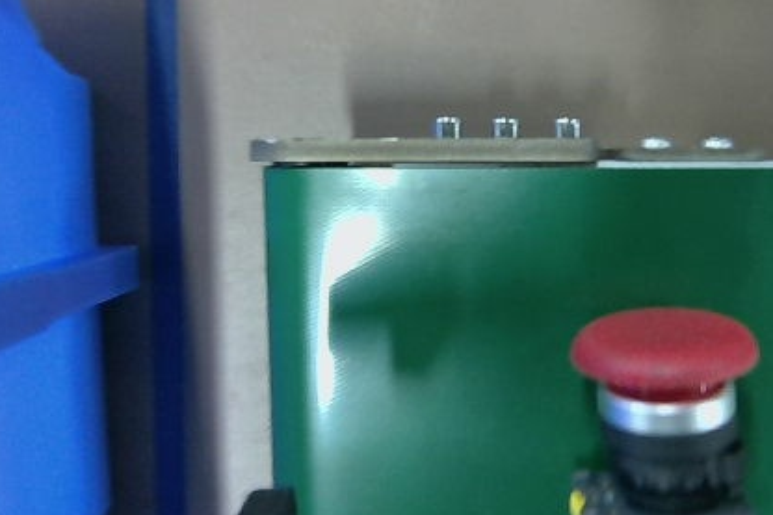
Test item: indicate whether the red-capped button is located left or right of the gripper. Right.
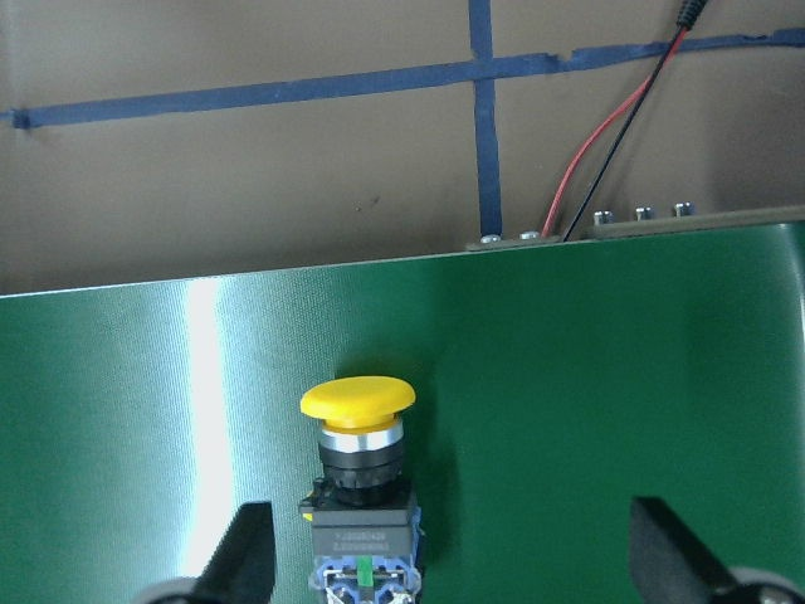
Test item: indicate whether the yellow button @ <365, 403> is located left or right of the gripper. Left.
